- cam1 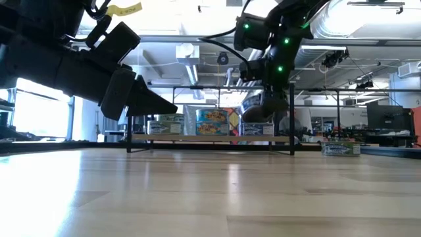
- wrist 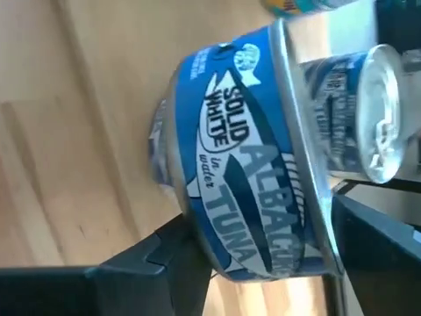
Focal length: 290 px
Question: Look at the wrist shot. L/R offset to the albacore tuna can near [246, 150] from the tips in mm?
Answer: 12mm to the left

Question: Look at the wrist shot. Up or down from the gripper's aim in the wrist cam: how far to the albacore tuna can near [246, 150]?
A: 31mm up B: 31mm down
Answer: A

